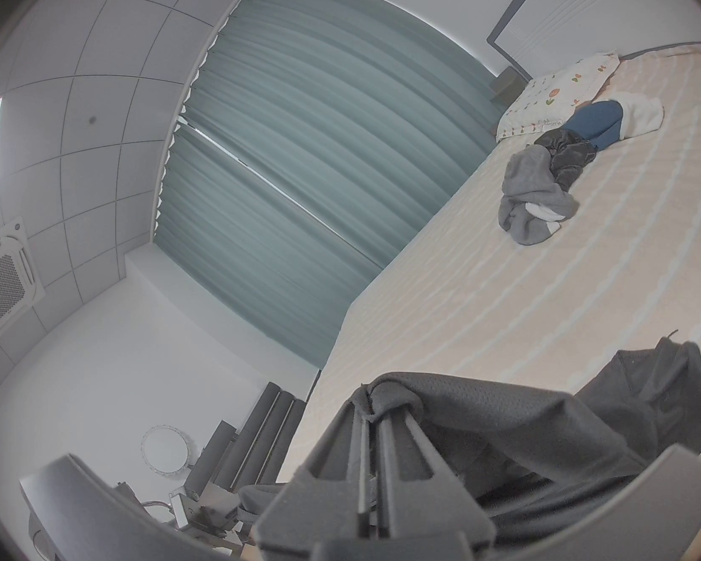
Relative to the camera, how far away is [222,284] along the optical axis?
2.349 meters

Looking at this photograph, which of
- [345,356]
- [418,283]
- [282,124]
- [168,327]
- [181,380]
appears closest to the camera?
[418,283]

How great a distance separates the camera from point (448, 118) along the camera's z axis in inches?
47.13

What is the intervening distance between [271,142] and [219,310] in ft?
6.327

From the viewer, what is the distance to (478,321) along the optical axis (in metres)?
0.400

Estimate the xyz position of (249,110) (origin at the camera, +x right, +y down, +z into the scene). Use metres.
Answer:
(-0.845, -1.387, 1.433)

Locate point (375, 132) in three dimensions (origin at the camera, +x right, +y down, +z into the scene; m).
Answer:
(0.163, -1.045, 1.358)

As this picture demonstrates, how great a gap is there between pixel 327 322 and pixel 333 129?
1.740 m

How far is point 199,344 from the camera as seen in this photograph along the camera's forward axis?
222.9 cm

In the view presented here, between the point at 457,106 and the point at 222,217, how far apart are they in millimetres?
2209

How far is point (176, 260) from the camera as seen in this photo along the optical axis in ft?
7.850

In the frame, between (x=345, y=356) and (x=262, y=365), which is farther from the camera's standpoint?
(x=262, y=365)

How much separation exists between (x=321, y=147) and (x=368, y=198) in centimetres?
52.7

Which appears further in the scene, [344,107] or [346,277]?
[346,277]

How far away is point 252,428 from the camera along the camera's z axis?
5.850 feet

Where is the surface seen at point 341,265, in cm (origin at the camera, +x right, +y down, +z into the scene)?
(-8.3, -13.0, 190.0)

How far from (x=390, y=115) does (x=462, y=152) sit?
1.839 ft

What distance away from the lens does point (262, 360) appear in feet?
7.675

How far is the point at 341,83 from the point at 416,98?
53.7 cm

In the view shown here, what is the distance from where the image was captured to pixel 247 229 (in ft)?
6.379

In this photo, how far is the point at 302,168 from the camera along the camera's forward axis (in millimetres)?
1588

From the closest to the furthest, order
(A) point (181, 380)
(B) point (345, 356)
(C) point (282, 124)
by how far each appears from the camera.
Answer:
(B) point (345, 356) → (C) point (282, 124) → (A) point (181, 380)

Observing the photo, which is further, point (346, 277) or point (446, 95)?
point (346, 277)
